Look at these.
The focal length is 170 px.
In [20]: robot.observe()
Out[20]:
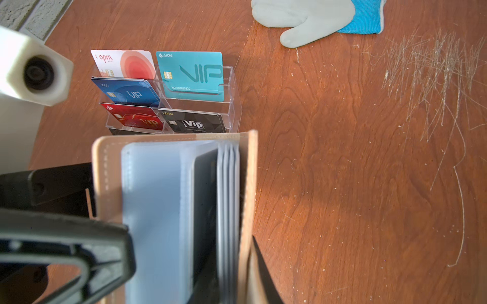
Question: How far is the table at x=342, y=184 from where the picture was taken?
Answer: Around 0.239 metres.

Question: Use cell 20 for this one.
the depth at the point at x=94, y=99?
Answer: The point at x=94, y=99 sits about 0.362 metres away.

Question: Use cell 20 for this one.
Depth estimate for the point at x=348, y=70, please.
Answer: Maybe 0.283 metres.

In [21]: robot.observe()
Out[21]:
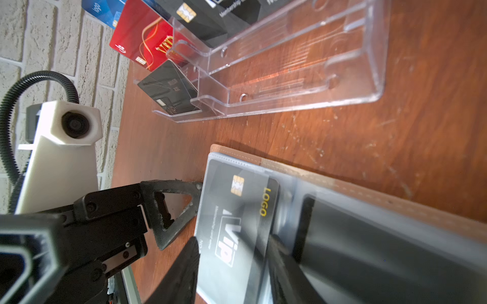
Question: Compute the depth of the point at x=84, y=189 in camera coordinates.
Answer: It's 0.153 metres away.

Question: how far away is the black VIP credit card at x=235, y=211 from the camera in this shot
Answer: Somewhere near 0.112 metres.

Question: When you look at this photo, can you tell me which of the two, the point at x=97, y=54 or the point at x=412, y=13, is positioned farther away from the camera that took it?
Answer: My answer is the point at x=97, y=54.

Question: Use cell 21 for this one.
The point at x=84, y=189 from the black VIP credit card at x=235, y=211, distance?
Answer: I'd say 0.140 metres.

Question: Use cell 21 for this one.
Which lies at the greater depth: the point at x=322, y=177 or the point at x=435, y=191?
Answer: The more distant is the point at x=322, y=177.

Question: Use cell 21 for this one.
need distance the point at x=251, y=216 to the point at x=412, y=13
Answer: ~0.113 metres

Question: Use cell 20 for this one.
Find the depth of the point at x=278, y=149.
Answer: Approximately 0.268 metres.

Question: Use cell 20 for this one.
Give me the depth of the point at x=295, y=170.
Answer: It's roughly 0.255 metres from the lens.

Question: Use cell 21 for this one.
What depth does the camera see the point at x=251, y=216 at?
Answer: Around 0.103 metres.

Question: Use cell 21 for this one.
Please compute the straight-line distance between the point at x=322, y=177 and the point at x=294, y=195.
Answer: 0.017 metres or so.

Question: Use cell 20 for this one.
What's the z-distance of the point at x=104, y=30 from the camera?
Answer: Depth: 0.418 metres.

